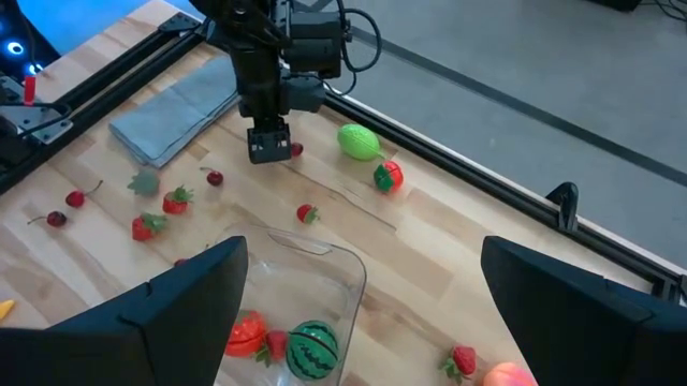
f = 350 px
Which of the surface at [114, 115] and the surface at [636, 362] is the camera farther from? the surface at [114, 115]
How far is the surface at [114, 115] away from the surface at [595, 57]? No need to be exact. 230 cm
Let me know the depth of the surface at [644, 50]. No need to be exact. 193 cm
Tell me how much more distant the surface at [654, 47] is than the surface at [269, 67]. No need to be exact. 152 cm
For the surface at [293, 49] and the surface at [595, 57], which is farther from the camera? the surface at [595, 57]
